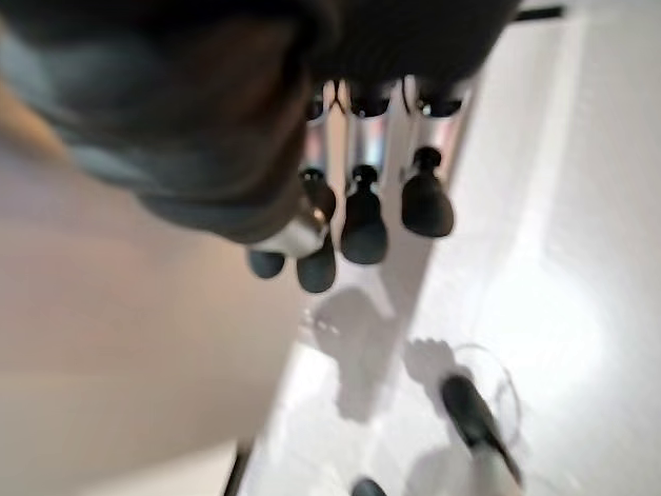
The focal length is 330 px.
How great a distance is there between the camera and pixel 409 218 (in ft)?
0.409

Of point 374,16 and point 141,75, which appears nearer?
point 141,75

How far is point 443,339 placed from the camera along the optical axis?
612 mm

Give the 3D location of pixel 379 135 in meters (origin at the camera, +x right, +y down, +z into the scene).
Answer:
(0.020, -0.046, 0.141)

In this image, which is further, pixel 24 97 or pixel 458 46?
pixel 458 46

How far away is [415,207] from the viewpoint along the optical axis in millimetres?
120

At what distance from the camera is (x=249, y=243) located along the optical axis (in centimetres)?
7.9

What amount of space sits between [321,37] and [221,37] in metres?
0.020

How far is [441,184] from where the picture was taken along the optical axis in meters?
0.130

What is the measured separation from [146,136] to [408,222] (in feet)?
0.320

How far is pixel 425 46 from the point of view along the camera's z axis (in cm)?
7.4

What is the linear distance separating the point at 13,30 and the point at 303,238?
73 mm

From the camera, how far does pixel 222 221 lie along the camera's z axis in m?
0.066

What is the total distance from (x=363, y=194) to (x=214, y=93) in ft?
0.298

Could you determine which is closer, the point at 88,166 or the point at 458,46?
the point at 88,166

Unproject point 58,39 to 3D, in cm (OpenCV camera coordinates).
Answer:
(-2.7, -2.1, 3.3)

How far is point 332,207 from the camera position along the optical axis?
0.140m

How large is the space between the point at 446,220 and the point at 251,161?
0.274ft

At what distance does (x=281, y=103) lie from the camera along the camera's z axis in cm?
5.3

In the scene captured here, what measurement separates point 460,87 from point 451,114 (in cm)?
2.9

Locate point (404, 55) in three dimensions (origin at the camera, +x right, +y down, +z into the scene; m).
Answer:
(0.016, -0.042, 0.076)
